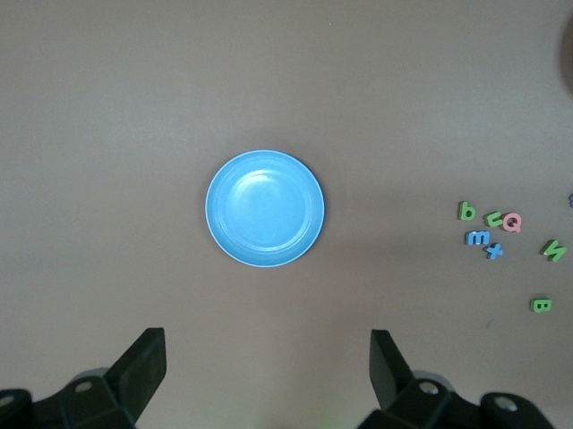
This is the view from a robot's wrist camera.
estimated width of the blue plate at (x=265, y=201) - 198 millimeters
